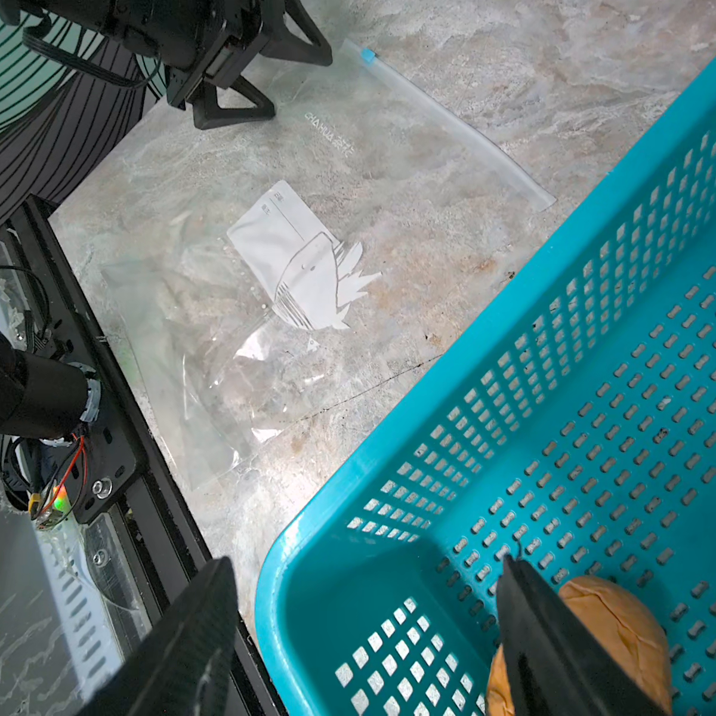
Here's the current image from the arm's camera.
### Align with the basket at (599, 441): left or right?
Right

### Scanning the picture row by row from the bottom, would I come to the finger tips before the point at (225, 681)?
No

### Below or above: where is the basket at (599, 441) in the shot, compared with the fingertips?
Above

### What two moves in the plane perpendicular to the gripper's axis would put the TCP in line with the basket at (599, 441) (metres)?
0.133 m right / 0.060 m down

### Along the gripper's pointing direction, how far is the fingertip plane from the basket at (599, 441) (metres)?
0.129 m

